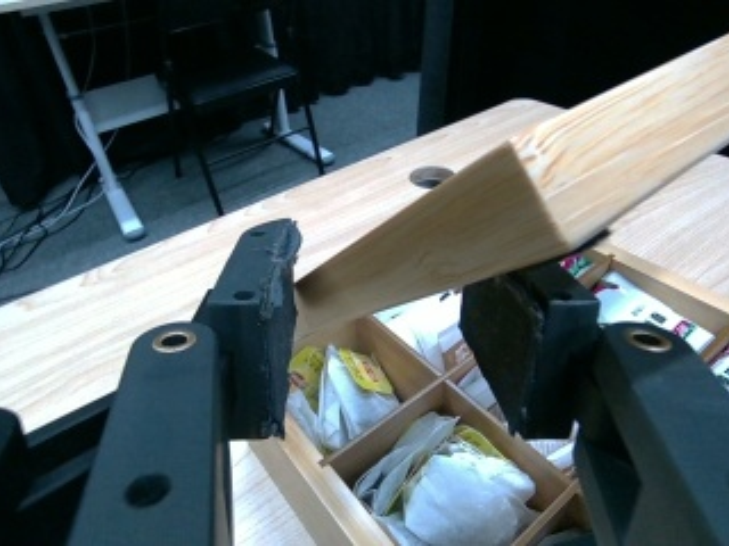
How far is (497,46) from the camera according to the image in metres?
1.318

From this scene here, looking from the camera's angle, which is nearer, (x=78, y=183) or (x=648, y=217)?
(x=648, y=217)

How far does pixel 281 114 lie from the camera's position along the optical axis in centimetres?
216.2

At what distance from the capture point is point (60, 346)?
0.364 metres

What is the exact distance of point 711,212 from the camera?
0.458 m

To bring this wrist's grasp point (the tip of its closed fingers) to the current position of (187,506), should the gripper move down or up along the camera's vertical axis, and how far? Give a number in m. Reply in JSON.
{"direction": "down", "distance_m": 0.021}

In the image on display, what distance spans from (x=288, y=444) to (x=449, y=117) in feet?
4.806

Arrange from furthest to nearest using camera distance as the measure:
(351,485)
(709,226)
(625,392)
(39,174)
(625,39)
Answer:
1. (39,174)
2. (625,39)
3. (709,226)
4. (351,485)
5. (625,392)

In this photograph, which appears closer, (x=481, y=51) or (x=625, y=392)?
(x=625, y=392)

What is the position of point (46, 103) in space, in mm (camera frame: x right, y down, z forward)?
(-1183, -632, 1785)

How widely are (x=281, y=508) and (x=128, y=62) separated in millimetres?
2073

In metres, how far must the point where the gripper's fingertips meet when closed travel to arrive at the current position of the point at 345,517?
0.116

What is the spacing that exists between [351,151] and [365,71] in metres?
0.917

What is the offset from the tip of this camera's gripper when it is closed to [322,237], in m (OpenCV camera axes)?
(-0.045, -0.035, 0.346)

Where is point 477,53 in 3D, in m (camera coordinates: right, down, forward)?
(0.314, -0.614, 1.389)

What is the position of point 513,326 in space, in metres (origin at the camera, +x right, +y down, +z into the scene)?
(0.026, 0.009, 0.088)

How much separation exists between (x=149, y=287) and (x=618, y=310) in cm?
35.0

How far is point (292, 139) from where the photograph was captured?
2.186 m

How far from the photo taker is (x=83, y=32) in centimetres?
174.4

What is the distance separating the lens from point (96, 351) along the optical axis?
358 millimetres

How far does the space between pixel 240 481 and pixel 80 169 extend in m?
2.068

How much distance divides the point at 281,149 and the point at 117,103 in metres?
0.673

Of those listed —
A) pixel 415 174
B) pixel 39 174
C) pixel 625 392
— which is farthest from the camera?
pixel 39 174

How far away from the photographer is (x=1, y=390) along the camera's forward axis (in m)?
0.333

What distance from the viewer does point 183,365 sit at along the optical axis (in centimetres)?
6.9

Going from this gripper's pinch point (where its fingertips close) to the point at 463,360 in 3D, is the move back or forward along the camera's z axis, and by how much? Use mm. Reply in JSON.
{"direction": "forward", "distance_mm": 130}

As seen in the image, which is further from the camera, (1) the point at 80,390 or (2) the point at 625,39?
(2) the point at 625,39
